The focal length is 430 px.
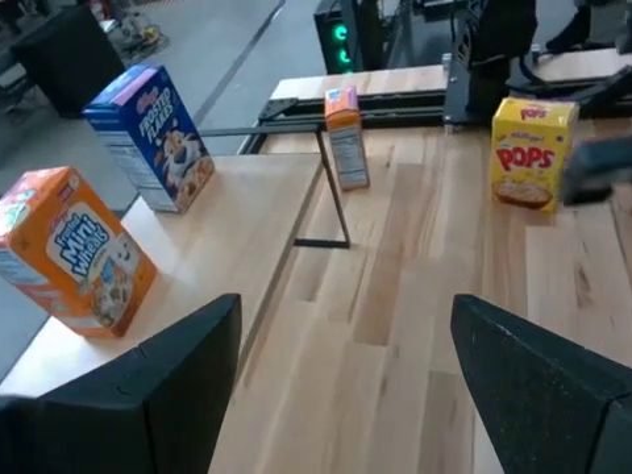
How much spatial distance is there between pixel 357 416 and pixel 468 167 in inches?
14.32

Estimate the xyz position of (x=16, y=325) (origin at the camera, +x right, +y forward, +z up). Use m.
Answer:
(-1.308, 1.834, -0.388)

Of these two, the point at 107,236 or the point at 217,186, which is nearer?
the point at 107,236

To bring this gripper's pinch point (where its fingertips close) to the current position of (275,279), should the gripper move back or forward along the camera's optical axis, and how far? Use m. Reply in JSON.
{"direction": "forward", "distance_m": 0.239}

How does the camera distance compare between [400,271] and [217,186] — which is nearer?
[217,186]

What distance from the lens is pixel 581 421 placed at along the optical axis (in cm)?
6.2

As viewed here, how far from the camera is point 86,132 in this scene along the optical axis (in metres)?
2.982

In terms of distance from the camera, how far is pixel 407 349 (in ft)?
1.412

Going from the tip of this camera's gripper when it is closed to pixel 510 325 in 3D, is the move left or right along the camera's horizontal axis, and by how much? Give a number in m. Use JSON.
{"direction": "right", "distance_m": 0.029}

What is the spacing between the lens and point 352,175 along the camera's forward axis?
1.944ft

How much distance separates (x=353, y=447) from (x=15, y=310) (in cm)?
207.7

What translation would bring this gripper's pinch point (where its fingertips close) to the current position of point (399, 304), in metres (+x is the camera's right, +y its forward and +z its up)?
(0.082, 0.359, -0.054)

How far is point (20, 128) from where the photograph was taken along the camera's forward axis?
3318 millimetres

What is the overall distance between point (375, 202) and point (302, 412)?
0.965 ft

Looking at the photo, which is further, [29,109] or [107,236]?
[29,109]

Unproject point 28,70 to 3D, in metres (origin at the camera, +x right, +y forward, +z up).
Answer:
(-1.993, 2.924, 1.155)

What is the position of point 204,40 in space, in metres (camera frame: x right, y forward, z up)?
(-0.943, 3.610, 1.670)

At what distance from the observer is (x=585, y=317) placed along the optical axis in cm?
40.7

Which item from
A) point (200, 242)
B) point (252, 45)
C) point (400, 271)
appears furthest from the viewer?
point (252, 45)

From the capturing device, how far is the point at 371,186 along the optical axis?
60.8cm

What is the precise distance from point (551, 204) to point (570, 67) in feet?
1.028

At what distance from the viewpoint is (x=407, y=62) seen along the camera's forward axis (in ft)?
8.017

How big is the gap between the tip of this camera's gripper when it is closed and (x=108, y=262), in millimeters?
274

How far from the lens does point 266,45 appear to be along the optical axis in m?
3.227

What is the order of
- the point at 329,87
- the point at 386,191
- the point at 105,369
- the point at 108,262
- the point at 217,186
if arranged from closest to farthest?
the point at 105,369, the point at 108,262, the point at 217,186, the point at 386,191, the point at 329,87

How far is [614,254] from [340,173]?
33.1 centimetres

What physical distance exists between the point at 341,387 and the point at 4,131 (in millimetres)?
3902
